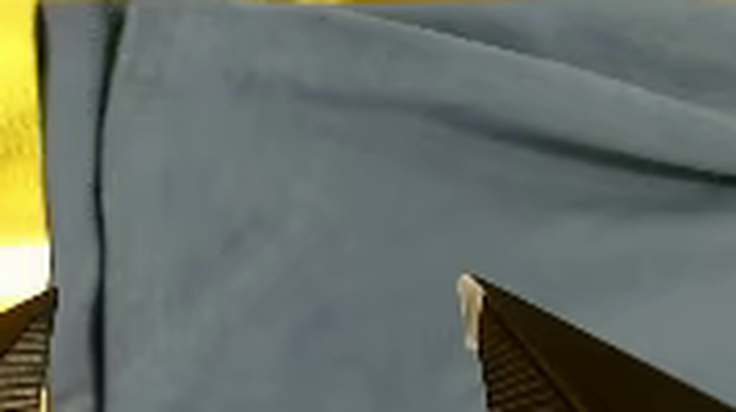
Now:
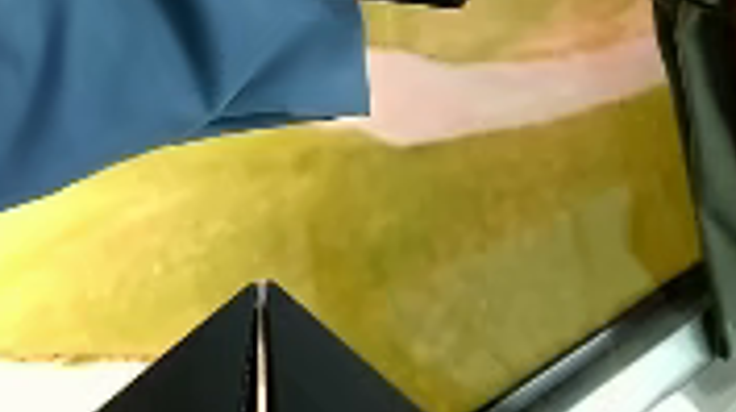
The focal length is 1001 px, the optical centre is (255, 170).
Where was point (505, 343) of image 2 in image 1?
out of view
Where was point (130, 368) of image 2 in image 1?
out of view
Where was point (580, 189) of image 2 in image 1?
out of view
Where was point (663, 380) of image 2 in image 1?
out of view
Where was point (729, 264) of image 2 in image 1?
out of view
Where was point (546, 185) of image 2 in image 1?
out of view
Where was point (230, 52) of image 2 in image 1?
out of view
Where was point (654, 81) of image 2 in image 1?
out of view
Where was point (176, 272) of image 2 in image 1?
out of view
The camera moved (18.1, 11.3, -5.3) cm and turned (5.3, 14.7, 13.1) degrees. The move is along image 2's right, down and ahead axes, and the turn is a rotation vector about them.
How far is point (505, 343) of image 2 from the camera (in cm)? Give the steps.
In image 1: out of view, so can't triangulate
Estimated depth ~ 70.2 cm
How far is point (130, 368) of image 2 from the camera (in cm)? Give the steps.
In image 1: out of view, so can't triangulate
Estimated depth ~ 52.5 cm
